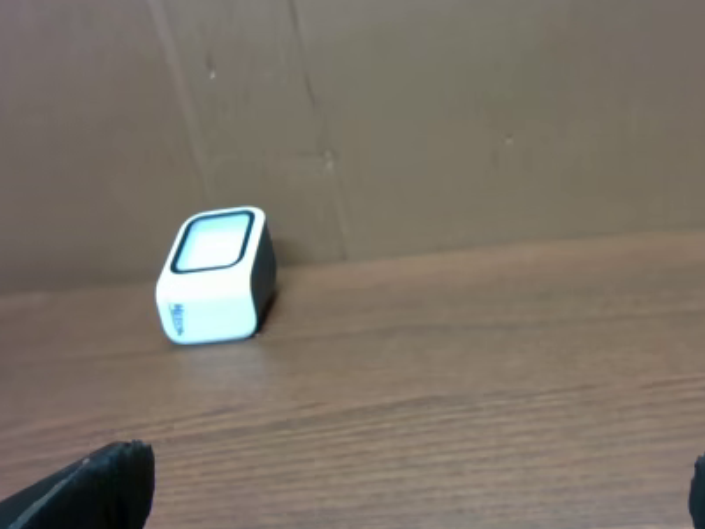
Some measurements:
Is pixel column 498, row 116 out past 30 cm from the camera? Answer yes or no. Yes
